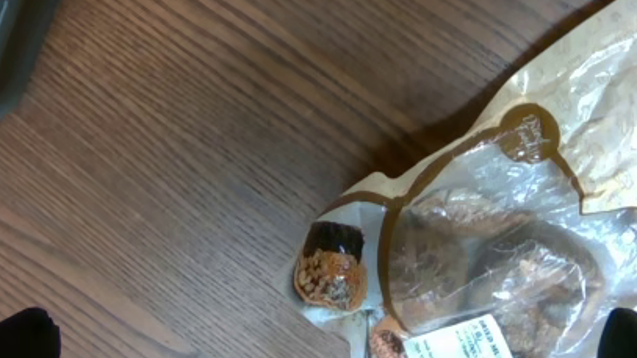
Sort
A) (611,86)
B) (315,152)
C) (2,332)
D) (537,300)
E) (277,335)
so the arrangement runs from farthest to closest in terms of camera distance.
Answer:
(277,335), (315,152), (537,300), (611,86), (2,332)

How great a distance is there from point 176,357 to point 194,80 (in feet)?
0.49

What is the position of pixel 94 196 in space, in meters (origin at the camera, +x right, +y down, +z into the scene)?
(-0.115, 0.009, 0.261)

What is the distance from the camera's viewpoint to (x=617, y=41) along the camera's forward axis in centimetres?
17.7

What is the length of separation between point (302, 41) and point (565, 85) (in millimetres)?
107

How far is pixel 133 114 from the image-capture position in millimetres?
245

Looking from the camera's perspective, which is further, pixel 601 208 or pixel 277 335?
pixel 277 335

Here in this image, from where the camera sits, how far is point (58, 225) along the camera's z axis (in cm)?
27.0

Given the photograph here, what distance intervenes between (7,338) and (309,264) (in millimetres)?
130

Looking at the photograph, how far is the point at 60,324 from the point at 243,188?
14.0cm

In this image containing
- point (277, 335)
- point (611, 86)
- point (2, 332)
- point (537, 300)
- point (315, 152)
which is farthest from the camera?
point (277, 335)

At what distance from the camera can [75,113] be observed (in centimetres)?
25.1

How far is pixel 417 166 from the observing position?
0.20 meters

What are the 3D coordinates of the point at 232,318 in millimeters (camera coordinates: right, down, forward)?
(-44, 71, 262)

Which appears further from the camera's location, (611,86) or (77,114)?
(77,114)

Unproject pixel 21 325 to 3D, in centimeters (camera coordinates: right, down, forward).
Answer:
(-4.8, 2.4, 8.3)

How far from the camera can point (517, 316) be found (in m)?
0.20

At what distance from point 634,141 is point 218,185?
0.573 feet

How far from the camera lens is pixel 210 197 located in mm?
248

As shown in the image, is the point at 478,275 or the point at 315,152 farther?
the point at 315,152

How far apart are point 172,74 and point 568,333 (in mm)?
203

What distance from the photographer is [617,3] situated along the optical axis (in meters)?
0.18

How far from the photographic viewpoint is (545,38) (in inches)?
7.88
